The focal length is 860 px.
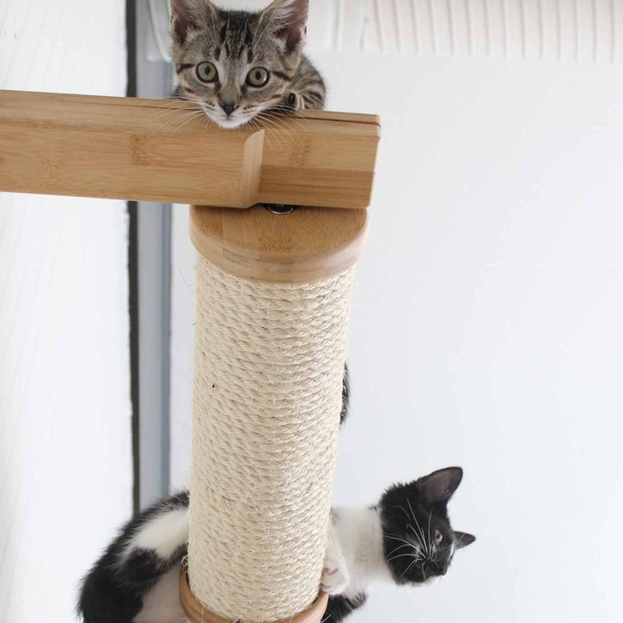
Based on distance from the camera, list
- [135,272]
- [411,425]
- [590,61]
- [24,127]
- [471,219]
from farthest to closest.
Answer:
[411,425] → [471,219] → [135,272] → [590,61] → [24,127]

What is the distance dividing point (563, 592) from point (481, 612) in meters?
0.26

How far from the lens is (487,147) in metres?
1.77

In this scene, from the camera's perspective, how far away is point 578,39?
125cm

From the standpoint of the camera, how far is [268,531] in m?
0.76

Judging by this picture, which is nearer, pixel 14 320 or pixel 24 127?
pixel 24 127

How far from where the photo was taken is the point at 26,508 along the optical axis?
900 mm

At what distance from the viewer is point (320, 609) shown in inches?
34.5

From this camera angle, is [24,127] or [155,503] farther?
[155,503]

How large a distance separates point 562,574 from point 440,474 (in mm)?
1666

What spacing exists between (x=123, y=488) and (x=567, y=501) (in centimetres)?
131

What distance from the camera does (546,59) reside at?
1.26 m

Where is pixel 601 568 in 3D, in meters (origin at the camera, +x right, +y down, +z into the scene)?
(0.87, 0.77, 2.57)

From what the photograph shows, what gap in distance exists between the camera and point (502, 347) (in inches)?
82.6

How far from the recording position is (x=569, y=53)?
1.26 meters

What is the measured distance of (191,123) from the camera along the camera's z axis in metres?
0.65

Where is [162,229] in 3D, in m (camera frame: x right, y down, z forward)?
(-0.31, -0.17, 1.76)

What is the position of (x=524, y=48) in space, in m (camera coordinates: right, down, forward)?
(0.31, -0.38, 1.25)

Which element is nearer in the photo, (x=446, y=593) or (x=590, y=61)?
(x=590, y=61)

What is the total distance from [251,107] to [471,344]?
147 centimetres

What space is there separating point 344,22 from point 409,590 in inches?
71.6

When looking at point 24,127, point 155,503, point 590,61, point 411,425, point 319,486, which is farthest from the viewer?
point 411,425

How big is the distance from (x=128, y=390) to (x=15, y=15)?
3.39ft
